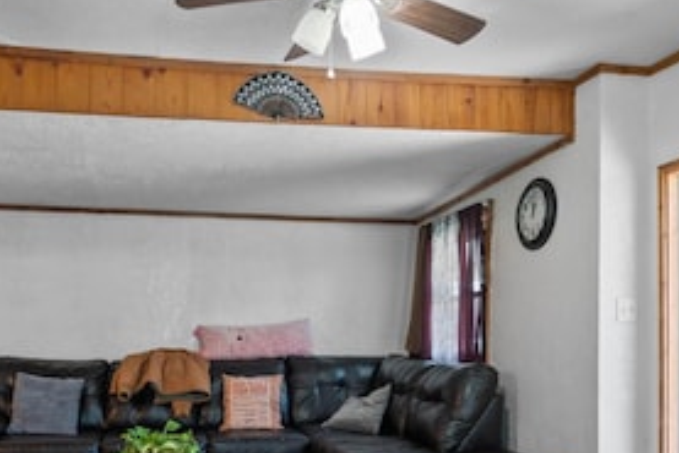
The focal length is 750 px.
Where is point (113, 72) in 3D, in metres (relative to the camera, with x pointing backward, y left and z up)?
(-3.39, 1.00, 0.67)

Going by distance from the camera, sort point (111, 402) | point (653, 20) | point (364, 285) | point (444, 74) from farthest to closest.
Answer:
point (364, 285) > point (111, 402) > point (444, 74) > point (653, 20)

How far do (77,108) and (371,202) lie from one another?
8.24 ft

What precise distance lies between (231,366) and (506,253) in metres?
2.11

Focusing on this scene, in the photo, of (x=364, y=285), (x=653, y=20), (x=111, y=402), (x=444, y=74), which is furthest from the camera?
(x=364, y=285)

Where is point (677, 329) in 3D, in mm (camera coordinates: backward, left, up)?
(-3473, -1547, -485)

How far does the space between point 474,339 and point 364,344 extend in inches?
53.6

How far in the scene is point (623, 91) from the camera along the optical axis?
366 centimetres

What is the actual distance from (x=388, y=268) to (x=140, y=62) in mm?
3195

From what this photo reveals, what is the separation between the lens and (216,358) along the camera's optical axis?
5.46 m

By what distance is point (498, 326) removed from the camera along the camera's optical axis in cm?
460

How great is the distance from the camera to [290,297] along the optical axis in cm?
589

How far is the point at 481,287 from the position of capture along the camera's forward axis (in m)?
4.83

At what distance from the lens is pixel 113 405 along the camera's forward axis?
4.95 m

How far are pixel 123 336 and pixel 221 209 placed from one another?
1218 mm

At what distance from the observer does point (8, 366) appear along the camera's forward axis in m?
5.01

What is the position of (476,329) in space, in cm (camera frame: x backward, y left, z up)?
(-484, -88, -68)

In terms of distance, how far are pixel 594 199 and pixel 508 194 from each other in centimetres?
99

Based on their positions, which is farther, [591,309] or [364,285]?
[364,285]

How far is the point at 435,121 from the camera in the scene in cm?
371

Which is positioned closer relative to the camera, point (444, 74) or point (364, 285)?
point (444, 74)

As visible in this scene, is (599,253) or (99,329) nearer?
(599,253)

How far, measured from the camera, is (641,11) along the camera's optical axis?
3.06 metres
